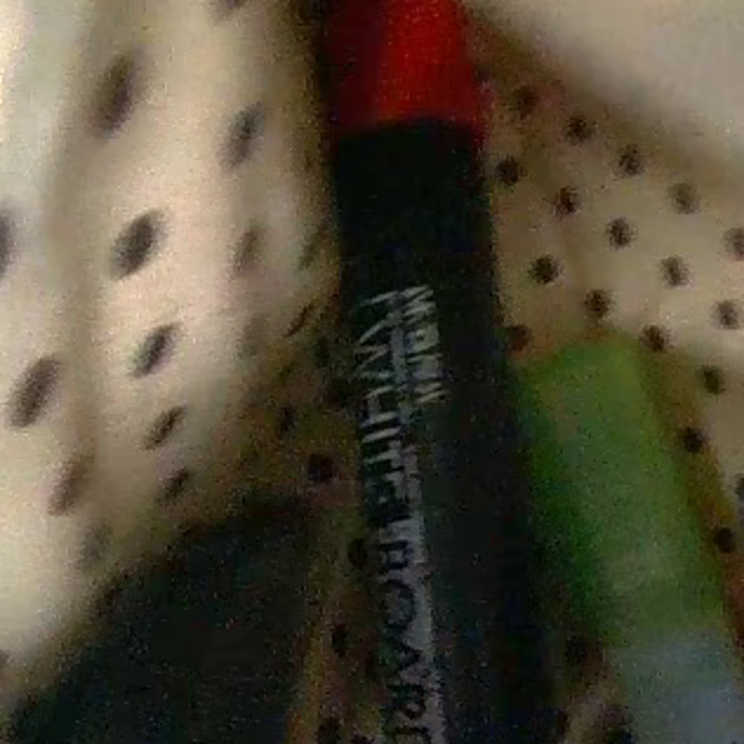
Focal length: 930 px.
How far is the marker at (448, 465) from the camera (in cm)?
10.0
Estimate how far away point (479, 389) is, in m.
0.100
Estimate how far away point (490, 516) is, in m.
0.101
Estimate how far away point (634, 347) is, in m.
0.113
